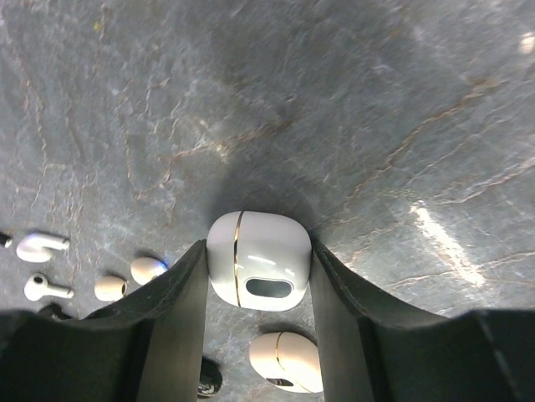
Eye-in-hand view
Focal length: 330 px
Which object has the greater depth, the white charging case seen at (259, 253) or the white earbud seen at (34, 247)? Use a full sentence. -> Given the white charging case seen at (259, 253) and the white earbud seen at (34, 247), the farther one from the lens is the white earbud.
how long is the white earbud seen at (34, 247)
Use a full sentence. -> The physical length of the white earbud seen at (34, 247) comes to roughly 30 mm.
Give me the depth of the pale earbud seen at (145, 268). Use a full sentence. -> The photo places the pale earbud seen at (145, 268) at a depth of 180 mm.
